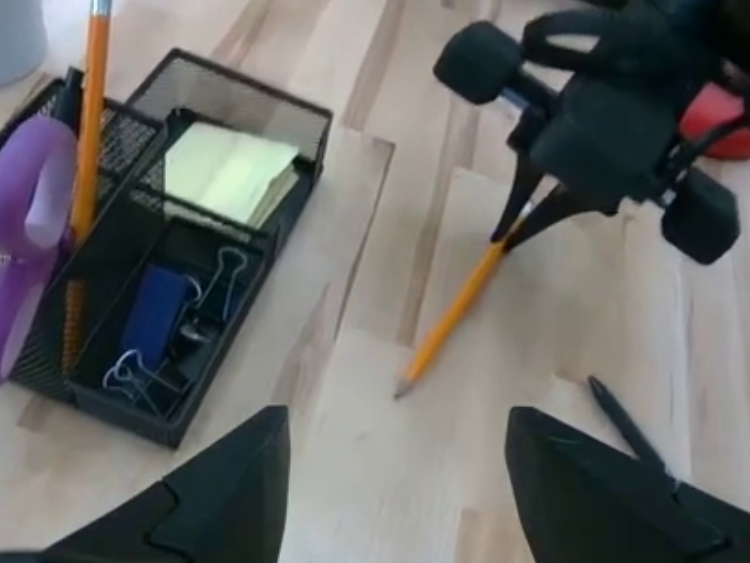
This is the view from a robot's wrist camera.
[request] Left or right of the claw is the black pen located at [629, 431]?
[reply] Right, I think.
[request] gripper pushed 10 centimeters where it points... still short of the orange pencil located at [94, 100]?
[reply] yes
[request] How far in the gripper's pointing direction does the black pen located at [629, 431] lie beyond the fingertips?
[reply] 20.4 centimeters from the fingertips.
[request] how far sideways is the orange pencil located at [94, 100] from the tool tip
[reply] About 11.3 centimeters left, I think.
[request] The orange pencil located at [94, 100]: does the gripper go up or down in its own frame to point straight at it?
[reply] The gripper should go up.
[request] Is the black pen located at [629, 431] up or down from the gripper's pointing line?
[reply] Go down.
